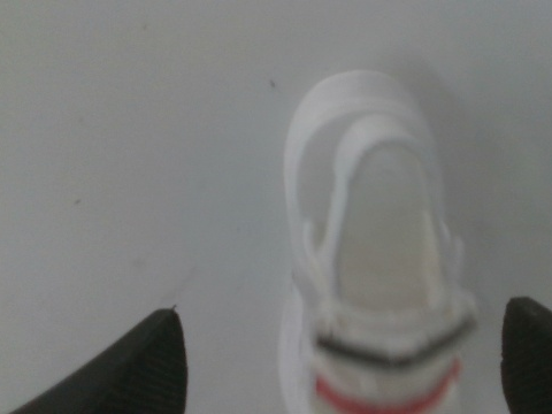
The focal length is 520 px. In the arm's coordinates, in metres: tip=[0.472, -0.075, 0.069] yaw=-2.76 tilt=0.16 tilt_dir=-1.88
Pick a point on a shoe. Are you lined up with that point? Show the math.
Shoe: at (376, 230)
Spot straight below the gripper: (326, 253)
Offset right in the picture ≈ 0.017 m
Offset up in the picture ≈ 0.007 m
Picture right, in the arm's axes = (cos(yaw), sin(yaw)) = (cos(-2.76), sin(-2.76)) = (-0.928, -0.372)
Picture up, in the arm's axes = (-sin(yaw), cos(yaw)) = (0.372, -0.928)
Move = offset right · picture right + offset up · picture up = 0.017 · (-0.928, -0.372) + 0.007 · (0.372, -0.928) = (-0.013, -0.013) m
New position = tip + move = (0.472, -0.075) + (-0.013, -0.013) = (0.459, -0.088) m
Length of the move = √((-0.013)² + (-0.013)²) = 0.018 m
Lined up (within 0.02 m)? 0.018 < 0.02, so yes
